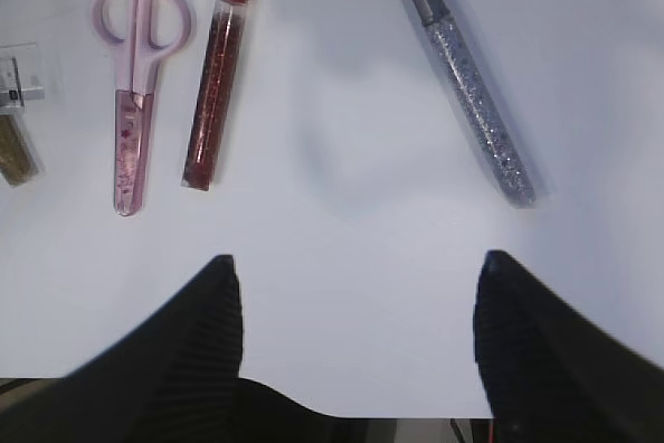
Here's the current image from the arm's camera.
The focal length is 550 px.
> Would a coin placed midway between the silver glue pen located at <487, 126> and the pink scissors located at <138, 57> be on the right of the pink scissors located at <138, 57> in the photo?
yes
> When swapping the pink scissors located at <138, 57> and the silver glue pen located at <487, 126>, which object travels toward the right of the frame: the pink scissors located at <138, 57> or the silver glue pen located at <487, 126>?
the pink scissors
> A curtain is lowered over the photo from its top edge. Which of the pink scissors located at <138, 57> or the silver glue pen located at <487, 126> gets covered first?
the pink scissors
